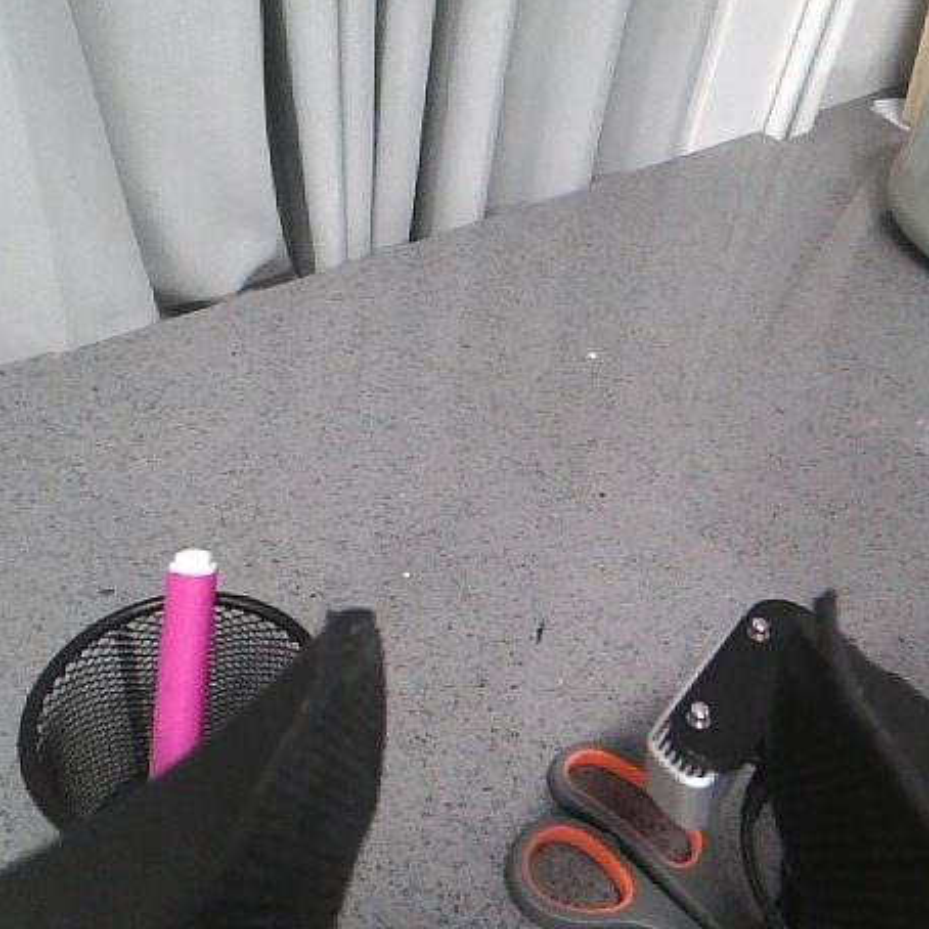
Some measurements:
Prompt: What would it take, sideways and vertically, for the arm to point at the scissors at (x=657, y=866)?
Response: right 3.1 cm / down 24.3 cm

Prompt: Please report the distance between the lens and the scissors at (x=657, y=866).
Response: 40.2 cm

